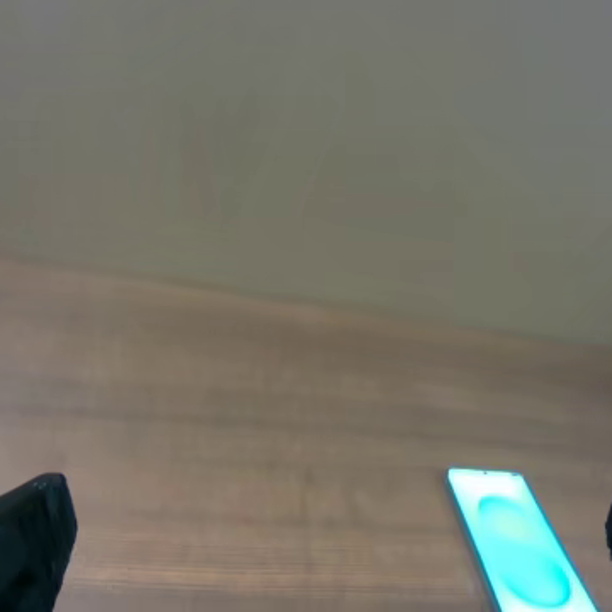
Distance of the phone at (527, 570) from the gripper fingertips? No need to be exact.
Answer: 33 cm.
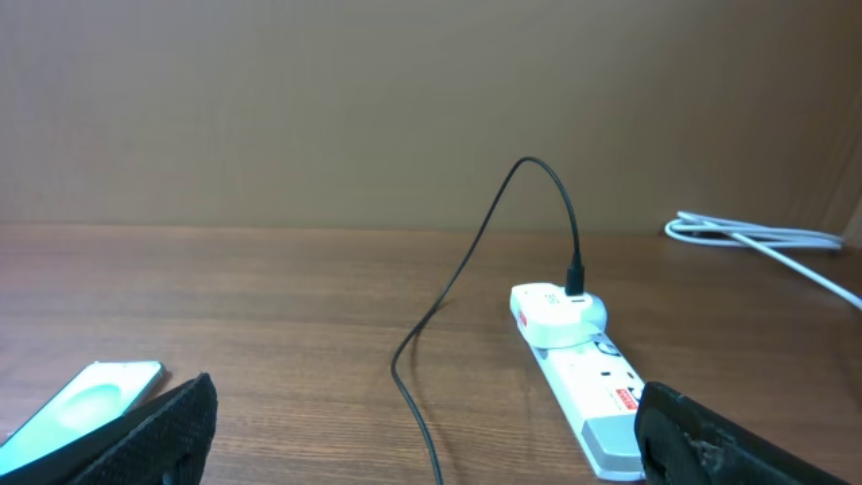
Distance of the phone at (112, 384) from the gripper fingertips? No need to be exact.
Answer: 37 cm.
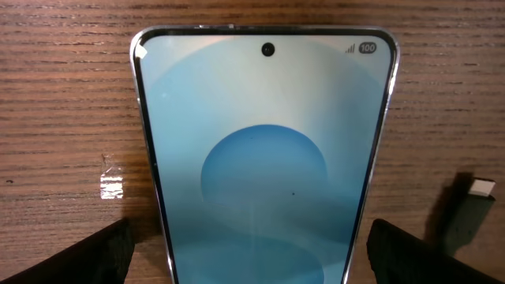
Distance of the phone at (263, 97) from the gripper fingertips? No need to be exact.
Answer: 5 cm.
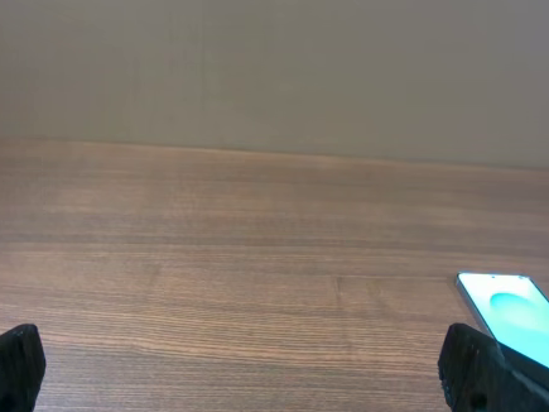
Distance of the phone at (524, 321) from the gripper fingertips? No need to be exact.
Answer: 34 cm.
